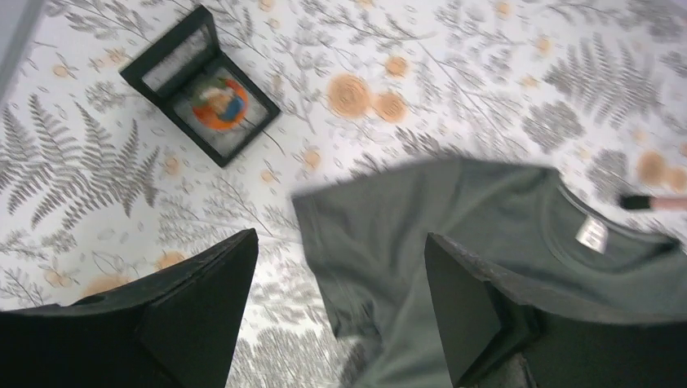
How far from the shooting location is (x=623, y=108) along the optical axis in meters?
0.386

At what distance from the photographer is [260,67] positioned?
30.3cm

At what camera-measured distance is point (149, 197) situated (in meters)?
0.284

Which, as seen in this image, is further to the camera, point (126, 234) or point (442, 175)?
point (442, 175)

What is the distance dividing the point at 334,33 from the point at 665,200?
0.369 metres

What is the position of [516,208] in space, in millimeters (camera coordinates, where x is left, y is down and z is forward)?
(-175, 15, 354)

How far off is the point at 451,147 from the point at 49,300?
364mm

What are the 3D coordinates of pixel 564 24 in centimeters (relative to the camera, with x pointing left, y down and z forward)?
(-23.4, -18.1, 37.0)

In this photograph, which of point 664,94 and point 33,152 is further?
point 664,94

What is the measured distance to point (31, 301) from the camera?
26.6cm

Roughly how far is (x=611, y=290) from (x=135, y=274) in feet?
1.562

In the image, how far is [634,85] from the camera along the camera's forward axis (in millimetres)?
389

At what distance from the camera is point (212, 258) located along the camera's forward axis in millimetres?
108

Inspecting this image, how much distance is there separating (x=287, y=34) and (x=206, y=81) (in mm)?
83

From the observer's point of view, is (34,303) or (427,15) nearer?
(34,303)

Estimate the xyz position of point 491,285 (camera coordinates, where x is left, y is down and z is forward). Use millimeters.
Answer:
(-37, 23, 87)

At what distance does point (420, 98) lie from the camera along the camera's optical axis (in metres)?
0.334

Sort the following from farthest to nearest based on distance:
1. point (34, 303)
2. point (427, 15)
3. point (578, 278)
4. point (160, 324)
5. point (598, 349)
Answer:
point (578, 278) > point (427, 15) > point (34, 303) > point (160, 324) > point (598, 349)

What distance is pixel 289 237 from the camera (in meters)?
0.308

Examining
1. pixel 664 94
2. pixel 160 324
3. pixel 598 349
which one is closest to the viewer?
pixel 598 349

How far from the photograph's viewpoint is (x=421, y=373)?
0.329 metres

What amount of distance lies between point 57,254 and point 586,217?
0.496 m

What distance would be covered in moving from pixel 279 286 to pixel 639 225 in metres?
0.400
